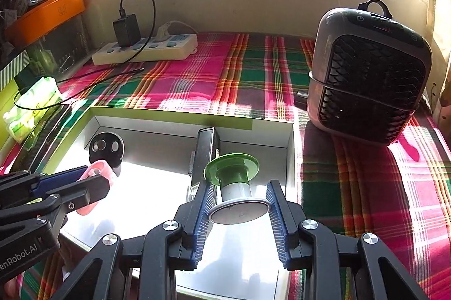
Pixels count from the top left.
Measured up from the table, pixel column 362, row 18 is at 13.1 cm.
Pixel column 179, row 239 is 7.6 cm above the table.
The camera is 15.9 cm above the table.
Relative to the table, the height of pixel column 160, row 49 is 2.3 cm.
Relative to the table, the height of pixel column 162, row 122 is 2.1 cm.
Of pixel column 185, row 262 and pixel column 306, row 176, pixel column 185, row 262 is higher.
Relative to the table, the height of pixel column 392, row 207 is 0.0 cm.
